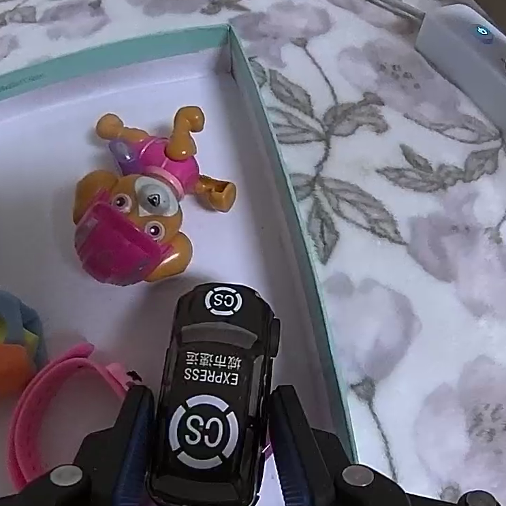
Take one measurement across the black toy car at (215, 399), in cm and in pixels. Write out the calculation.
Real span: about 2.9 cm
Endpoints: (160, 392), (266, 406)
Span in the image = sqrt((266 - 160)^2 + (406 - 392)^2) = 107 px
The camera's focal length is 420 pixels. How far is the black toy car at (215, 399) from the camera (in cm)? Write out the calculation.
Depth = focal length * real span / span in the image = 420 * 2.9 / 107 = 11.4 cm
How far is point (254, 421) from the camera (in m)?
0.105
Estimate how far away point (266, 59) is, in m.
0.211
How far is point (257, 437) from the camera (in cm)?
10.4
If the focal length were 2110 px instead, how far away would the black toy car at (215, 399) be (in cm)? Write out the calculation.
Depth = focal length * real span / span in the image = 2110 * 2.9 / 107 = 57.2 cm
